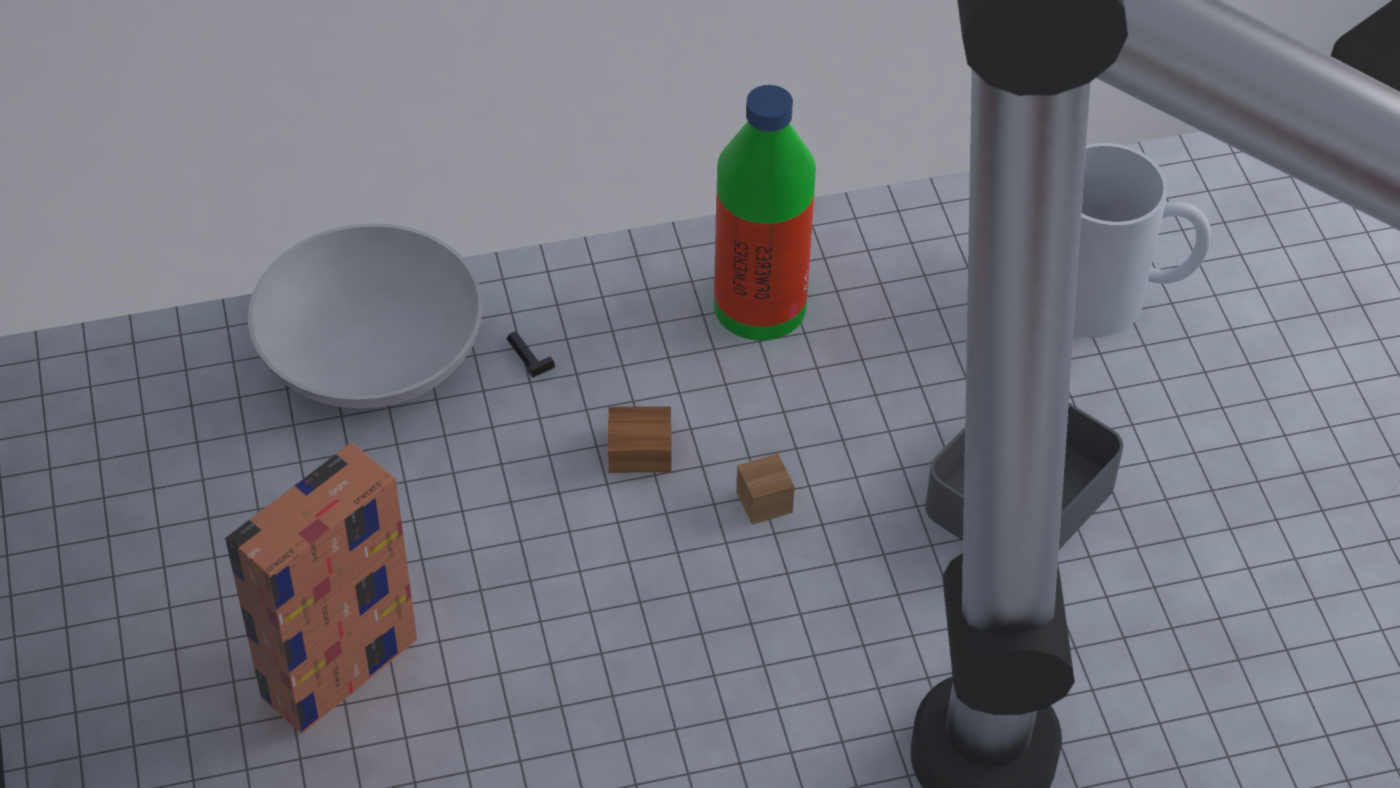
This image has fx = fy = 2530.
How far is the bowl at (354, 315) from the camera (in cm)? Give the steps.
Real size ≈ 15.9 cm
Edge pixels: (248, 315), (481, 315)
Size in the image = 481 - 248 = 233 px
Distance = focal length * real size / size in the image = 2530 * 15.9 / 233 = 172.6 cm
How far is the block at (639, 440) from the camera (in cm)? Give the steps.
Real size ≈ 4.4 cm
Edge pixels: (639, 407), (639, 472)
Size in the image = 472 - 407 = 65 px
Distance = focal length * real size / size in the image = 2530 * 4.4 / 65 = 171.3 cm
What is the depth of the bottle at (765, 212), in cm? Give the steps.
Real size ≈ 6.4 cm
Edge pixels: (716, 210), (812, 214)
Size in the image = sqrt((812 - 716)^2 + (214 - 210)^2) = 96 px
Distance = focal length * real size / size in the image = 2530 * 6.4 / 96 = 168.7 cm
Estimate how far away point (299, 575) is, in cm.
144.6
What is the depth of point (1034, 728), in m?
1.521
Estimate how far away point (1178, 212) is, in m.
1.709
